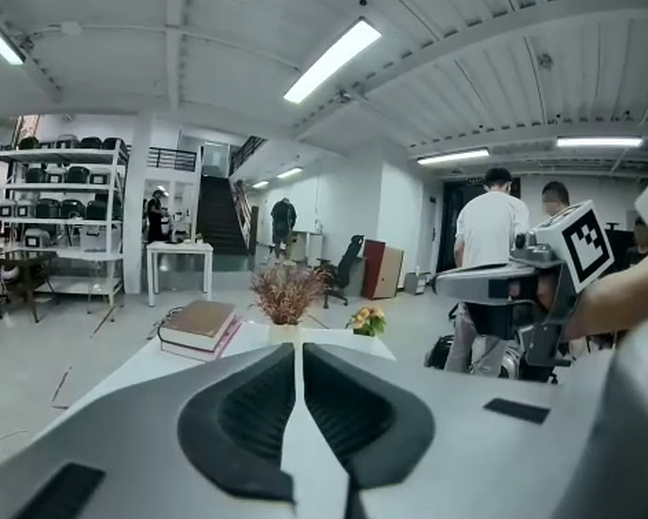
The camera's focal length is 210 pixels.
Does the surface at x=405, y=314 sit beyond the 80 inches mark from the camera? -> Yes.
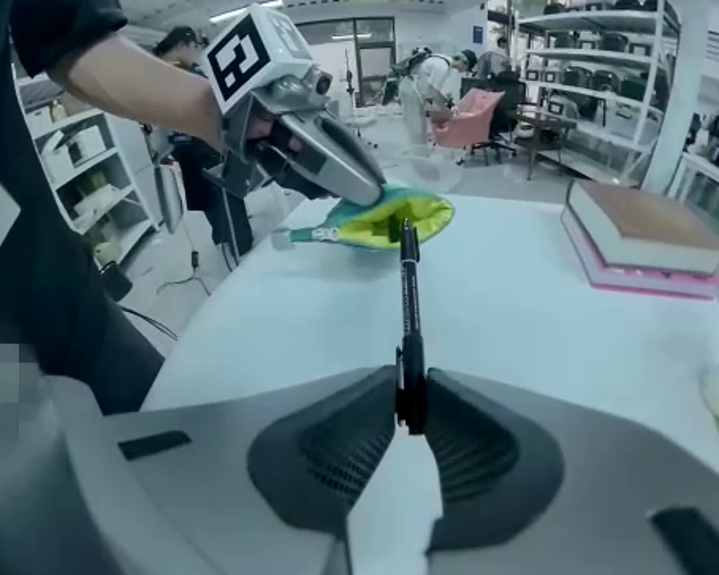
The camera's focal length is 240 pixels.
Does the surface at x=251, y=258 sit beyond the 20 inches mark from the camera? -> No.
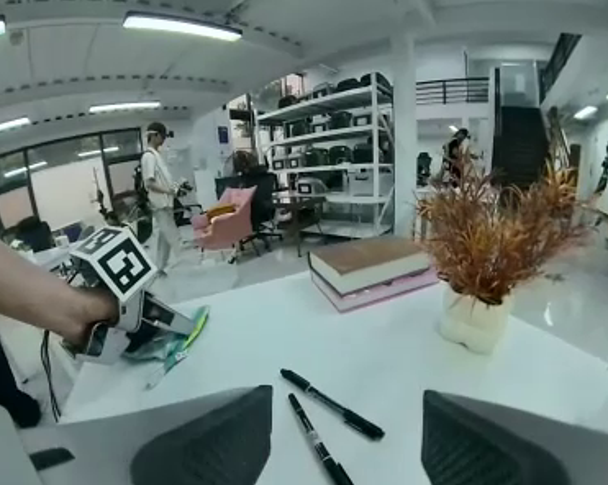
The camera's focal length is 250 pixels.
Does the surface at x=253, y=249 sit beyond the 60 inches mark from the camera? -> Yes.
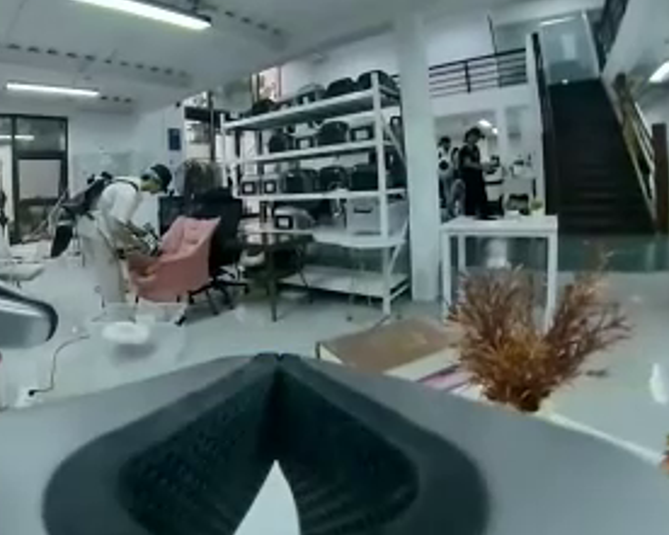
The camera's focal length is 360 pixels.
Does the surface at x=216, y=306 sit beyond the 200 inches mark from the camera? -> No.
